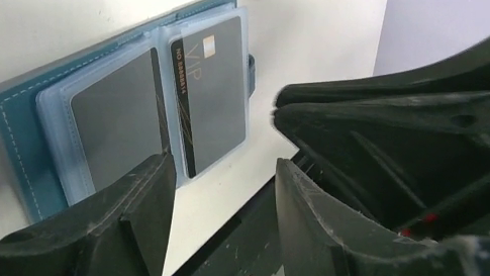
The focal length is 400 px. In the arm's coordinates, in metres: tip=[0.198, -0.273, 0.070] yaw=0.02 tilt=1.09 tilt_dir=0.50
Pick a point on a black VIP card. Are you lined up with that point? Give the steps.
Black VIP card: pixel (208, 60)
Spot straight below the gripper: (121, 127)
Gap right in the picture ~ 0.064 m
Gap up in the picture ~ 0.012 m
Picture right, in the arm's axes = (cos(yaw), sin(yaw)) = (cos(0.02), sin(0.02)) = (1.000, 0.020)
Picture up, in the arm's axes = (-sin(yaw), cos(yaw)) = (-0.020, 1.000)
Move = gap right * picture right + gap up * picture up = 0.064 * (1.000, 0.020) + 0.012 * (-0.020, 1.000) = (0.064, 0.013) m
New position = tip + move = (0.198, -0.273) + (0.064, 0.013) = (0.262, -0.260) m
Distance to move = sqrt(0.064**2 + 0.013**2) = 0.065 m
Lined up (within 0.02 m)? 0.065 >= 0.02, so no
